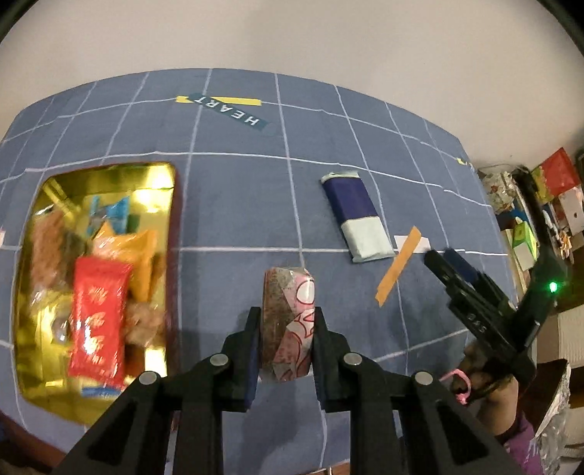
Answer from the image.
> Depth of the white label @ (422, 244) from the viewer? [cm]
30.4 centimeters
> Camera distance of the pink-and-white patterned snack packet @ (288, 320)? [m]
0.091 meters
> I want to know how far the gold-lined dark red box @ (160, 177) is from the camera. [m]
0.209 meters
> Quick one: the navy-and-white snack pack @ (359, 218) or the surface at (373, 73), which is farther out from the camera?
the surface at (373, 73)
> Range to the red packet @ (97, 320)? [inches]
5.2 inches
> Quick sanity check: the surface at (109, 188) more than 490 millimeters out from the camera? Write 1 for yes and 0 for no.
0
